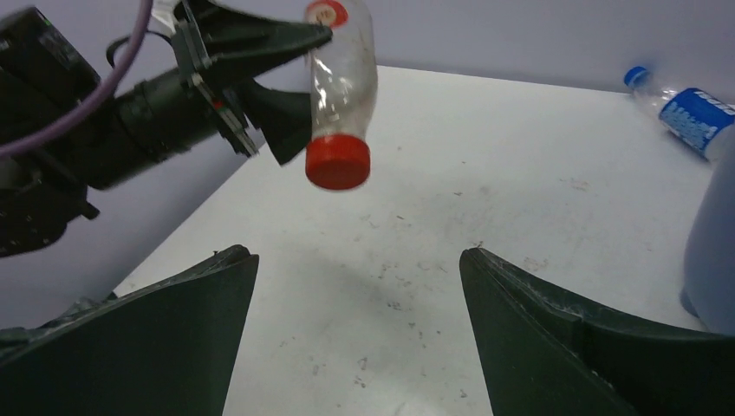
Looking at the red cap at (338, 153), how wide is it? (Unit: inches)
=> 1.5 in
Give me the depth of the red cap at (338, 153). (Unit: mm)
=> 219 mm
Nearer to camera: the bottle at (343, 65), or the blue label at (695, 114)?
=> the bottle
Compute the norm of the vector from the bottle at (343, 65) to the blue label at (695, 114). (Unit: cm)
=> 46.5 cm
